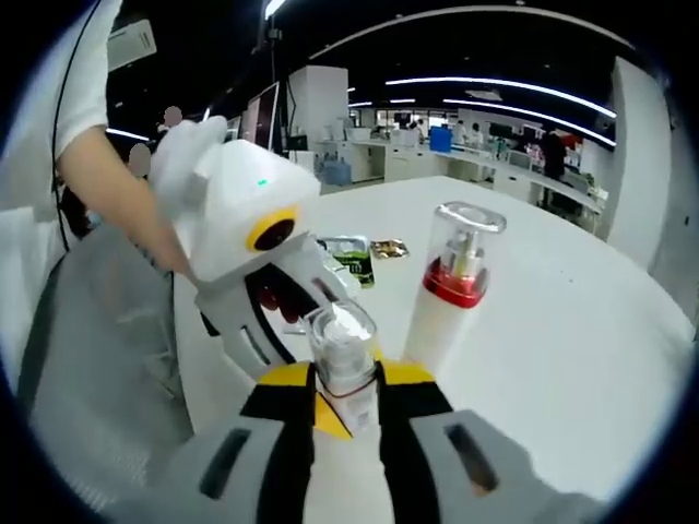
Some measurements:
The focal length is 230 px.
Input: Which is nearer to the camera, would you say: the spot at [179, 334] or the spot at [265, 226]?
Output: The spot at [265, 226]
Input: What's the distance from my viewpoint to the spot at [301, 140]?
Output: Approximately 393.4 cm
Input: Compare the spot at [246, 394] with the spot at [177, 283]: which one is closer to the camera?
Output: The spot at [246, 394]
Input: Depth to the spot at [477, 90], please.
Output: Approximately 361.7 cm
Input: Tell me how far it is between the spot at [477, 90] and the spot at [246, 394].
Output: Approximately 626.1 cm
